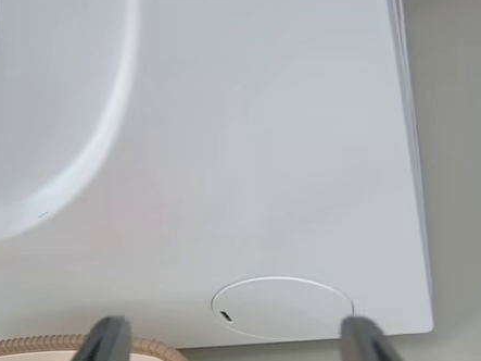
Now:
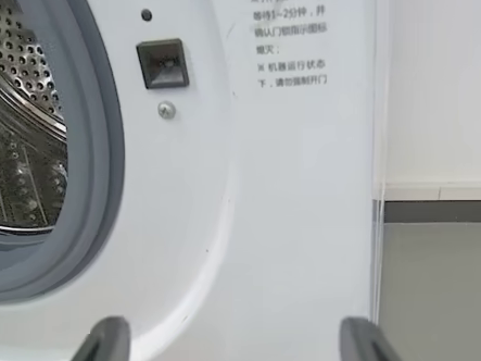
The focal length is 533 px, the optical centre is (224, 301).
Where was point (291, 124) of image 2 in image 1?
out of view
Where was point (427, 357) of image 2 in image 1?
[476, 111]
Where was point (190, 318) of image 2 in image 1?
[134, 61]
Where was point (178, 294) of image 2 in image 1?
[113, 37]
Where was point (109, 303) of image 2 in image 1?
[39, 90]
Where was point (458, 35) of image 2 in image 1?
out of view
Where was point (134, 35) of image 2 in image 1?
out of view
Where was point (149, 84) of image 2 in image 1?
out of view
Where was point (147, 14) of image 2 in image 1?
out of view
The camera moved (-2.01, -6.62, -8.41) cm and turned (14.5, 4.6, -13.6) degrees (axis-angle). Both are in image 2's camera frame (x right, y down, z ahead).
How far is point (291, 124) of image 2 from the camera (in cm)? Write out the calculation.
Match in image 1: out of view, so can't triangulate
Depth by eye ≈ 24.2 cm
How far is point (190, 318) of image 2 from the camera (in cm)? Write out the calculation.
Match in image 1: (134, 61)
Lens distortion: small
With the camera's turn undone = (134, 61) rotated by (-14.5, -4.6, 13.6) degrees = (139, 189)
Shift in y = 189 - 318 = -129 px
Pixels from centre = 189 - 301 = -112 px
Depth = (focal length · move down - pixels from centre · move ahead) / shift = (533 · (-6.62) - (-112) · (-8.41)) / (-129) = (-3528.46 - 941.92) / (-129) = -4470.38 / (-129) = 34.7 cm
